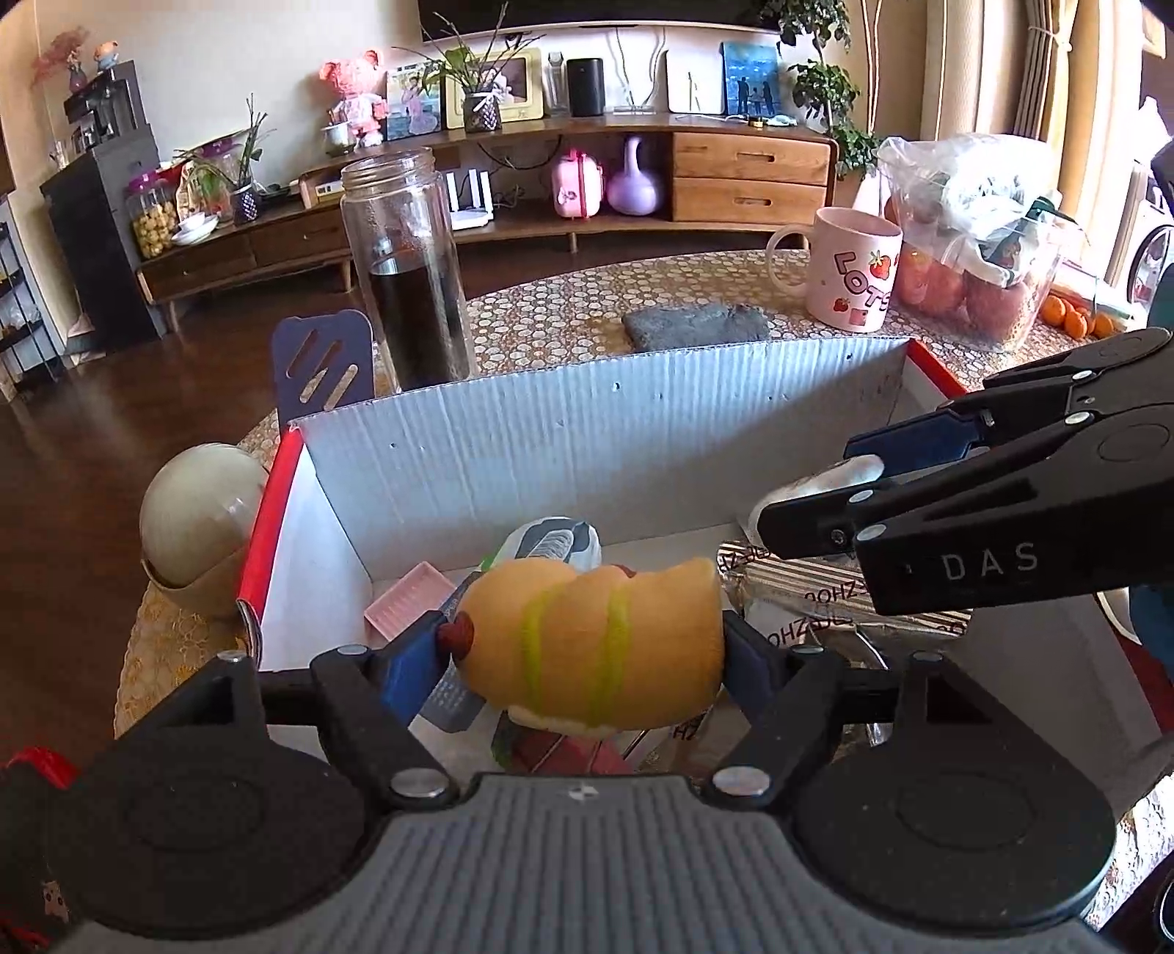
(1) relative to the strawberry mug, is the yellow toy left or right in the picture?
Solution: left
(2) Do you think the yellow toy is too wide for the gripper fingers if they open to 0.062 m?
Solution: no
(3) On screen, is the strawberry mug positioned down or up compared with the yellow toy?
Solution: up
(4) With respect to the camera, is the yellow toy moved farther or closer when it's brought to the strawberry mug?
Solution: farther
